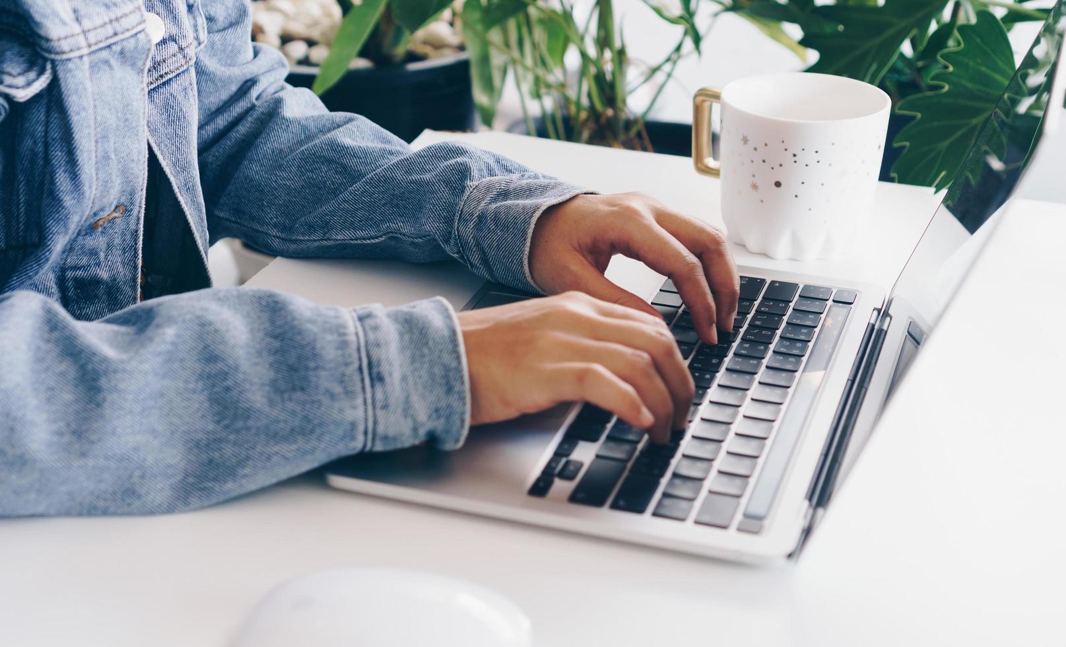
- The white ceramic mug seen at (794, 160) width?
- 4.0 inches.
- Compute the norm of the vector from the jacket cuff seen at (412, 375) to the white ceramic mug seen at (794, 160).
- 10.4 inches.
- depth from camera for the jacket cuff seen at (412, 375)
- 23.7 inches.
- Quick one: depth of the laptop keyboard seen at (717, 414)?
- 24.8 inches.
